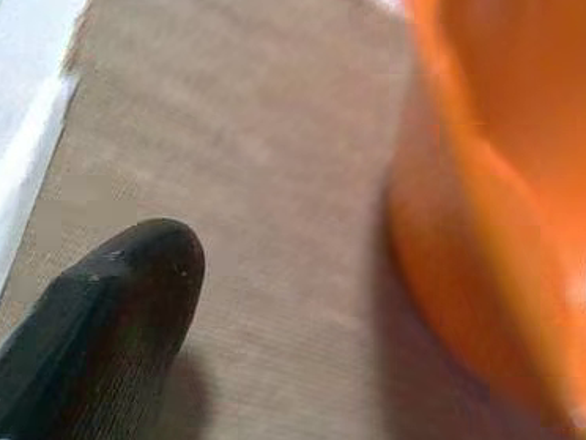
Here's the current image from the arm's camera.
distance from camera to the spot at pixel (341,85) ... 176 mm
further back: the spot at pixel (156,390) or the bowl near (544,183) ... the bowl near (544,183)
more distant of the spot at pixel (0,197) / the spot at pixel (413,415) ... the spot at pixel (413,415)
